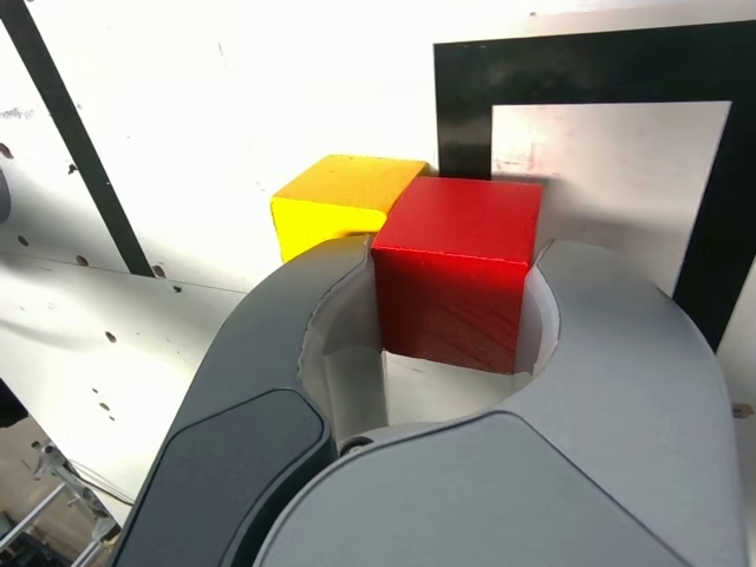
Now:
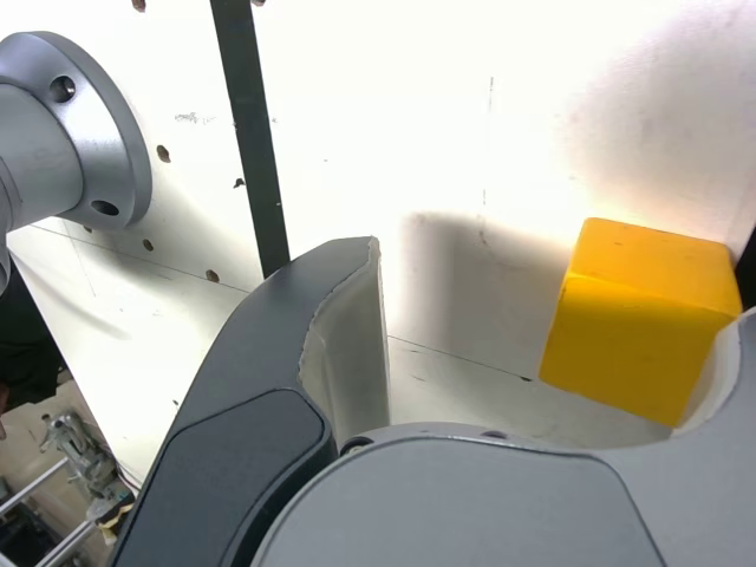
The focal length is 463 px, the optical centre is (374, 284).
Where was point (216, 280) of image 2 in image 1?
[86, 264]
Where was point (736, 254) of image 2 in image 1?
[434, 167]
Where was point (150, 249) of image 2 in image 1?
[26, 245]
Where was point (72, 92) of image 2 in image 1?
out of view
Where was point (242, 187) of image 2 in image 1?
[76, 172]
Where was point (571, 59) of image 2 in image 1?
[266, 18]
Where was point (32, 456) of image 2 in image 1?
[31, 486]
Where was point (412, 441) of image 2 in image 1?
on the gripper
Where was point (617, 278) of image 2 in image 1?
[307, 196]
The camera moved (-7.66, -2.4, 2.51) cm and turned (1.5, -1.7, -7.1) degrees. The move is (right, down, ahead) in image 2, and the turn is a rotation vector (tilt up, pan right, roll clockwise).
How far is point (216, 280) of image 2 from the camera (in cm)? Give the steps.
Match in image 1: (86, 264)
Lens distortion: small
With the camera's turn undone = (86, 264) rotated by (-1.5, 1.7, 7.1) degrees = (109, 242)
Parallax in x = 109 - 216 = -107 px
Pixels from centre = 109 - 374 = -265 px
Depth = (focal length * move right - pixels from centre * move ahead) / parallax = (463 * (-7.66) - (-265) * 2.51) / (-107) = (-3546.58 - (-665.15)) / (-107) = -2881.43 / (-107) = 26.9 cm
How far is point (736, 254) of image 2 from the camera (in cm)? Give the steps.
Match in image 1: (434, 167)
Lens distortion: small
With the camera's turn undone = (434, 167) rotated by (-1.5, 1.7, 7.1) degrees = (461, 188)
Parallax in x = 461 - 736 = -275 px
Pixels from centre = 461 - 374 = 87 px
Depth = (focal length * move right - pixels from centre * move ahead) / parallax = (463 * (-7.66) - 87 * 2.51) / (-275) = (-3546.58 - 218.37) / (-275) = -3764.95 / (-275) = 13.7 cm
